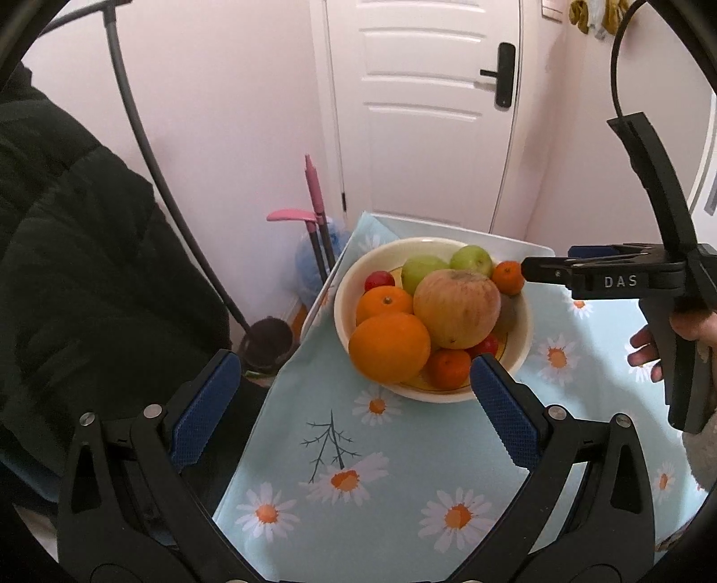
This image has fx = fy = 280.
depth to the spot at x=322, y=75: 93 centimetres
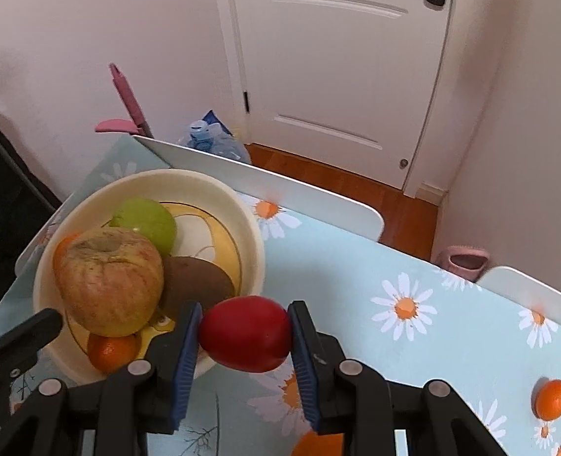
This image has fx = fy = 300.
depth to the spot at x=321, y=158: 136 centimetres
